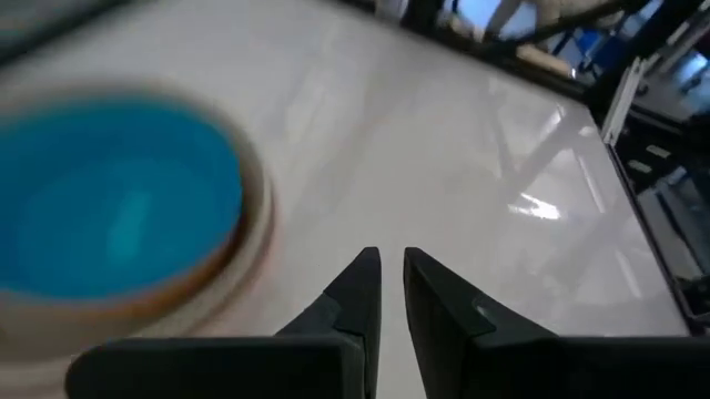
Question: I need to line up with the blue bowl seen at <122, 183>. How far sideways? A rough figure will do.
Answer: Left by 15 centimeters.

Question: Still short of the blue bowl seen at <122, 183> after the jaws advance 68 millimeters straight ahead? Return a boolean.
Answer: True

